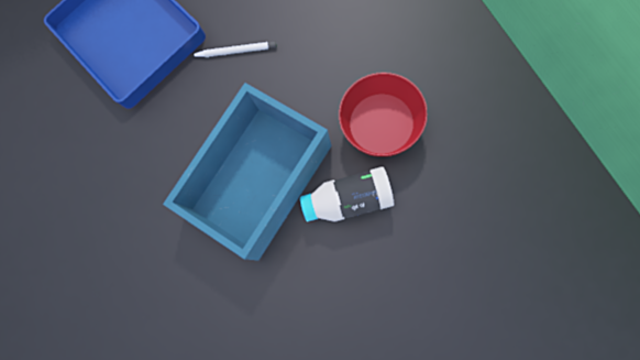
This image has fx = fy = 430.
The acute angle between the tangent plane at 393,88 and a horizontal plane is 69°.
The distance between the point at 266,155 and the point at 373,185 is 0.150 meters.
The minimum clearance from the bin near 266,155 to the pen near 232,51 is 0.075 meters.
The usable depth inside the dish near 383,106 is 0.036 meters.
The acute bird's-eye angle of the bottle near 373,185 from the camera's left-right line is 14°.
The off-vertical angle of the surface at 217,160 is 1°.
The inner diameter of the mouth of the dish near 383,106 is 0.100 meters.
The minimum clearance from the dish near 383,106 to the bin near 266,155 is 0.017 meters.
